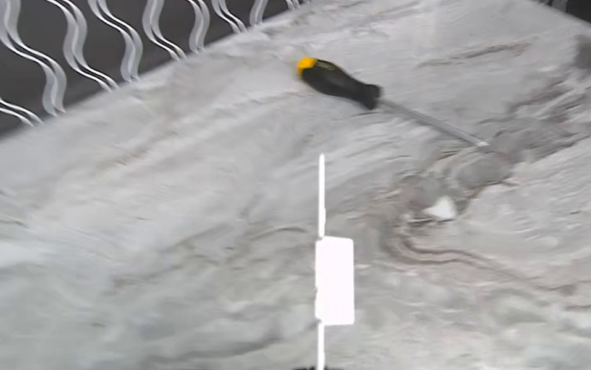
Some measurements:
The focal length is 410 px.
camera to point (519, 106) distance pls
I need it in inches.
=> Roughly 14.1 inches from the viewpoint.
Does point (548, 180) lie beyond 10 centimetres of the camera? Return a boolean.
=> true
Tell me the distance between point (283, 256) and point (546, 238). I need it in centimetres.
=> ~18.3 centimetres
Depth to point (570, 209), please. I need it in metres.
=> The depth is 0.287 metres.
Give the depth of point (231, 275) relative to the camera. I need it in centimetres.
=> Its depth is about 29.1 centimetres.
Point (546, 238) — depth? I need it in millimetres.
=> Somewhere near 275 millimetres.
